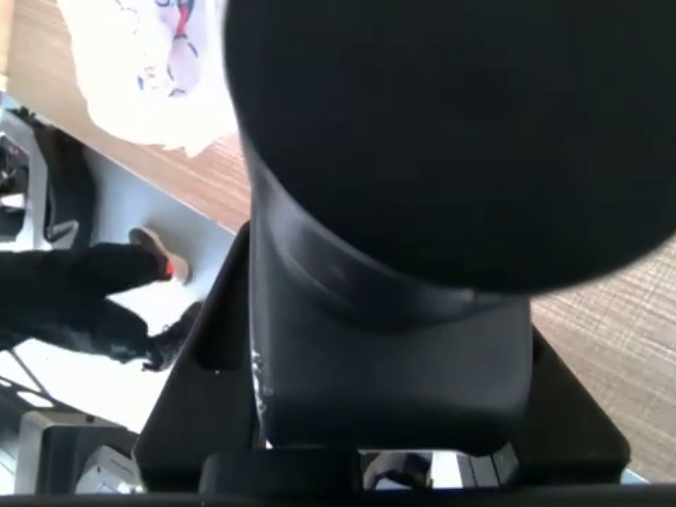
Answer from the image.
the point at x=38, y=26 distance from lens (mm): 532
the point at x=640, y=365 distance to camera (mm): 251
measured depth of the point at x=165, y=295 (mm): 1458
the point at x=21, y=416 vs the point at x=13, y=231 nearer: point at x=21, y=416
